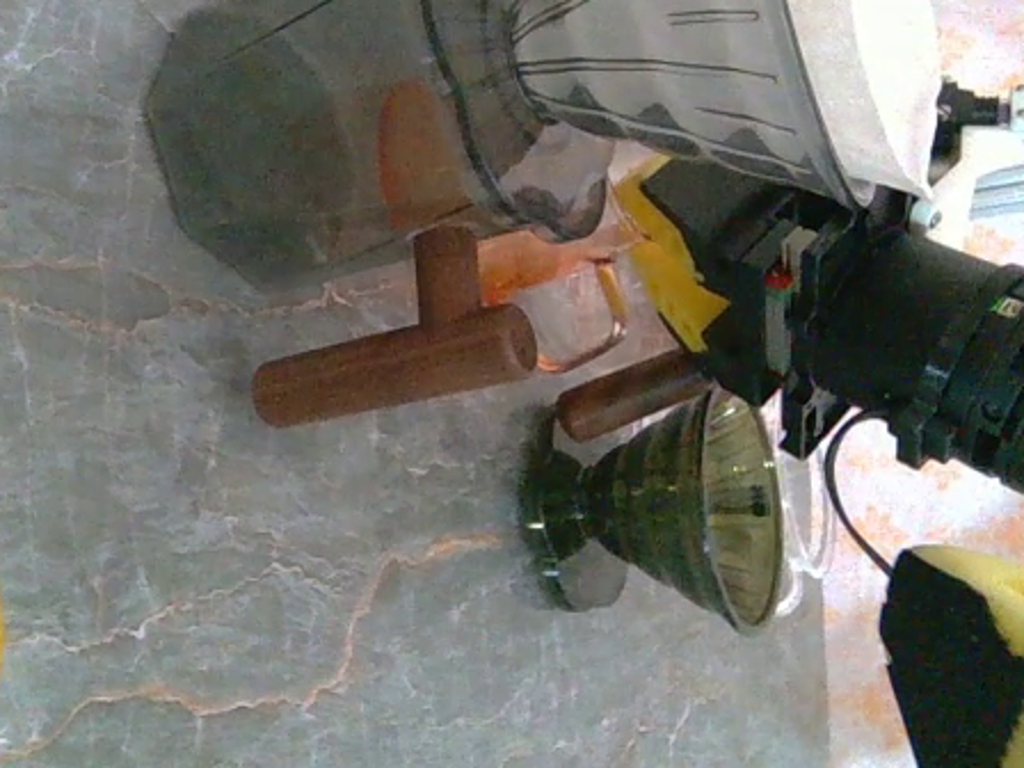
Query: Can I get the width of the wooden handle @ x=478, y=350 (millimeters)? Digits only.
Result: 17
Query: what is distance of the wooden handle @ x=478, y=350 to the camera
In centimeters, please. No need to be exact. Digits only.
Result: 21
